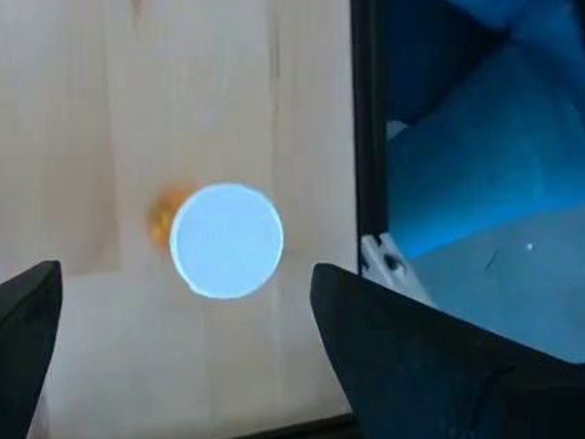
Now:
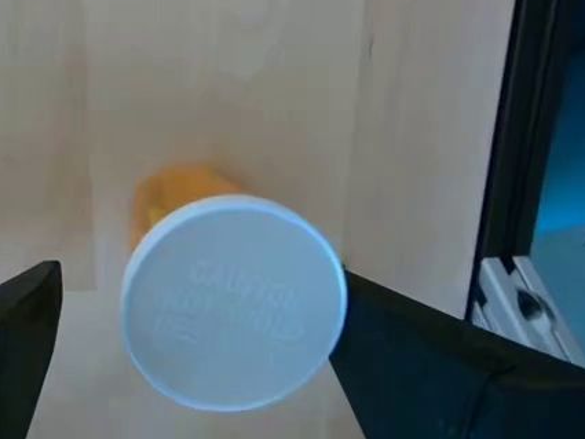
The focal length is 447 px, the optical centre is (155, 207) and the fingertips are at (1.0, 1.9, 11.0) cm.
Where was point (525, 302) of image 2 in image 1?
[389, 260]
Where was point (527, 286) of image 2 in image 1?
[389, 252]
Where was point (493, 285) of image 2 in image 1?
[370, 253]
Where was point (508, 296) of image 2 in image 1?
[379, 258]
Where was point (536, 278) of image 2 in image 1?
[394, 247]
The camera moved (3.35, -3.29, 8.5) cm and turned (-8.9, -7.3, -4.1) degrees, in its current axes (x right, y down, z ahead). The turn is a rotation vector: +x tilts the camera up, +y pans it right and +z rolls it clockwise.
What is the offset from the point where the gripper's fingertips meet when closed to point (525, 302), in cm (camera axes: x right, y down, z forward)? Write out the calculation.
Match in image 1: (389, 260)
Lens distortion: small
Without the rotation = (389, 260) rotated by (8.9, 7.3, 4.1) degrees = (462, 212)
Parallax in y = 212 − 302 = -90 px
Pixels from centre = 212 − 207 = 5 px
Depth = (focal length × move down − pixels from centre × move ahead) / parallax = (447 × (-3.29) − 5 × 8.5) / (-90) = (-1470.63 − 42.5) / (-90) = -1513.13 / (-90) = 16.8 cm
Right of the camera ≈ 14.1 cm
Down from the camera ≈ 3.6 cm
Offset = (right, down, depth) − fingertips = (14.1, 3.6, 16.8) − (1.0, 1.9, 11.0) = (13.1, 1.7, 5.8) cm
Between the fingers? no
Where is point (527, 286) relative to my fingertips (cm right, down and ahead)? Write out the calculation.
Match in image 1: (389, 252)
Lens distortion: small
Without the rotation = (389, 252) rotated by (8.9, 7.3, 4.1) degrees = (464, 203)
Parallax in y = 203 − 286 = -83 px
Pixels from centre = 203 − 207 = -4 px
Depth = (focal length × move down − pixels from centre × move ahead) / parallax = (447 × (-3.29) − (-4) × 8.5) / (-83) = (-1470.63 − (-34)) / (-83) = -1436.63 / (-83) = 17.3 cm
Right of the camera ≈ 14.6 cm
Down from the camera ≈ 3.1 cm
Offset = (right, down, depth) − fingertips = (14.6, 3.1, 17.3) − (1.0, 1.9, 11.0) = (13.6, 1.2, 6.3) cm
Between the fingers? no
